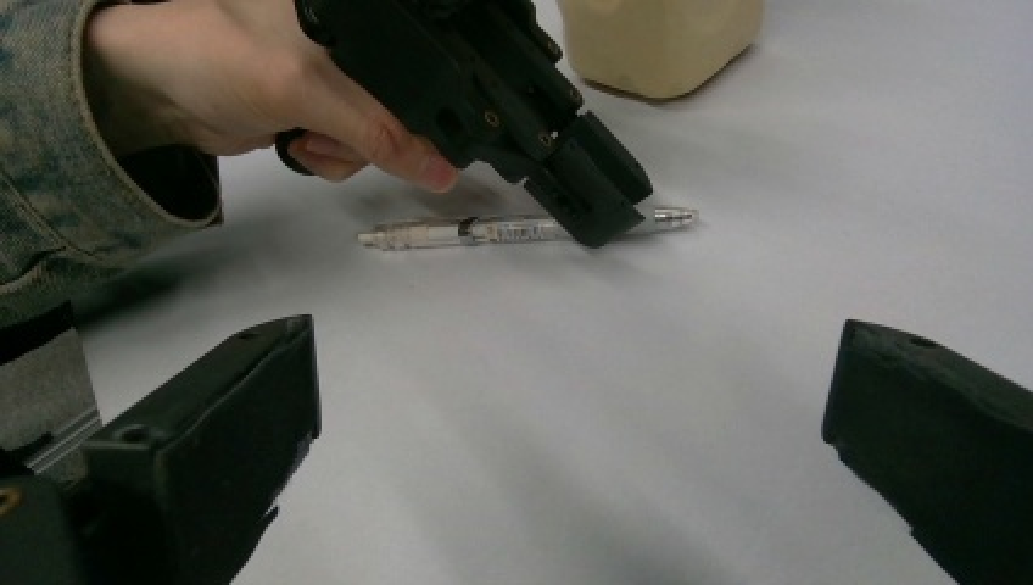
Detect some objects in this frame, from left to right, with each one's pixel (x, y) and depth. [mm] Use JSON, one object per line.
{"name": "clear plastic pen", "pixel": [515, 227], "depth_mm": 221}
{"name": "beige container", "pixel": [639, 47], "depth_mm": 242}

